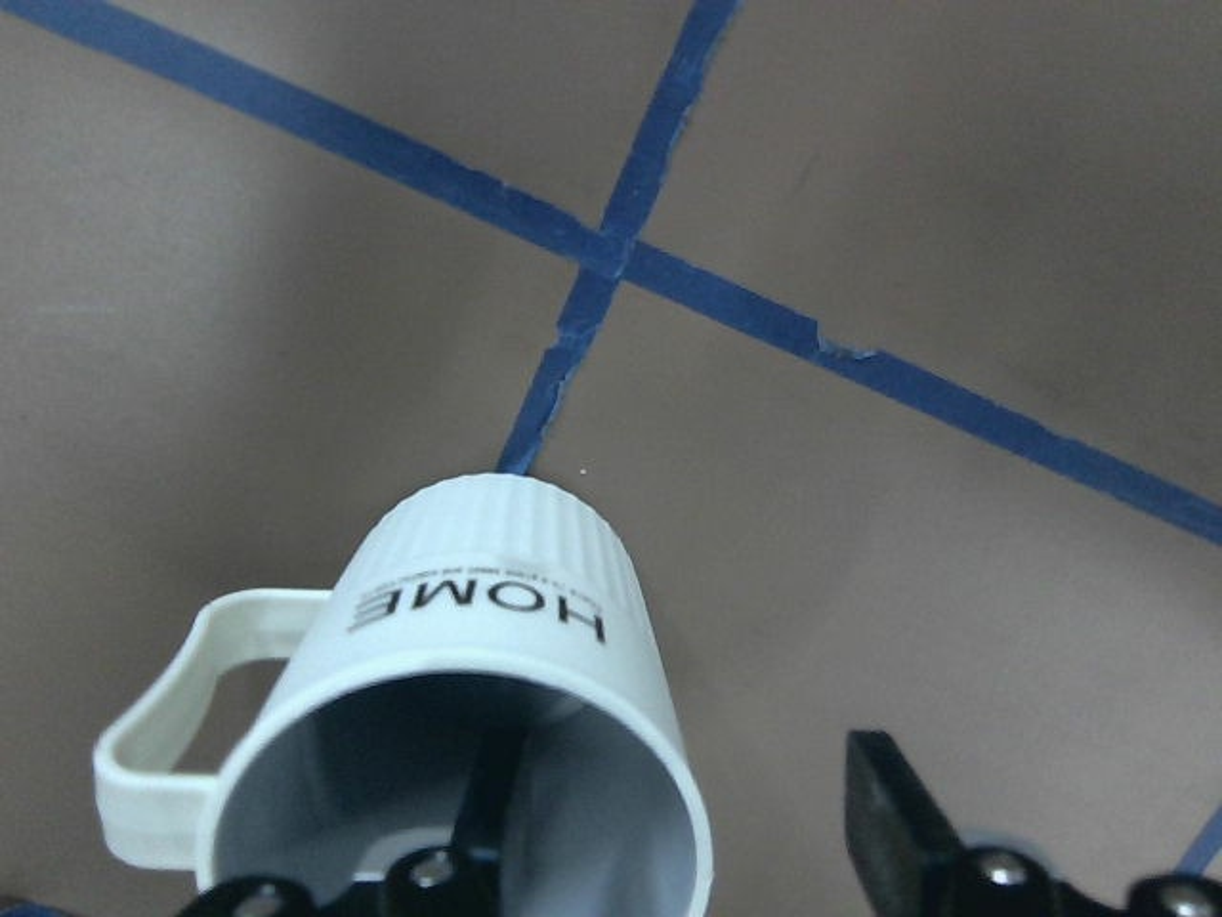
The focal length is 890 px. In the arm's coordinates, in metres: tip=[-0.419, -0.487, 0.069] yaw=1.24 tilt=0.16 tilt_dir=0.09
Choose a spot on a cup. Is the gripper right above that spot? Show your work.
Cup: pixel (485, 610)
Going straight down, the gripper lands at: (684, 779)
Error right in the picture ≈ -0.034 m
Error up in the picture ≈ 0.034 m
Picture right, in the arm's axes = (cos(yaw), sin(yaw)) = (cos(1.24), sin(1.24)) = (0.325, 0.946)
Picture up, in the arm's axes = (-sin(yaw), cos(yaw)) = (-0.946, 0.325)
Move = error right · picture right + error up · picture up = -0.034 · (0.325, 0.946) + 0.034 · (-0.946, 0.325) = (-0.043, -0.021) m
Goal = tip + move = (-0.419, -0.487) + (-0.043, -0.021) = (-0.462, -0.508) m
Length of the move = √((-0.043)² + (-0.021)²) = 0.048 m
Lined up (within 0.02 m)? 0.048 ≥ 0.02, so no
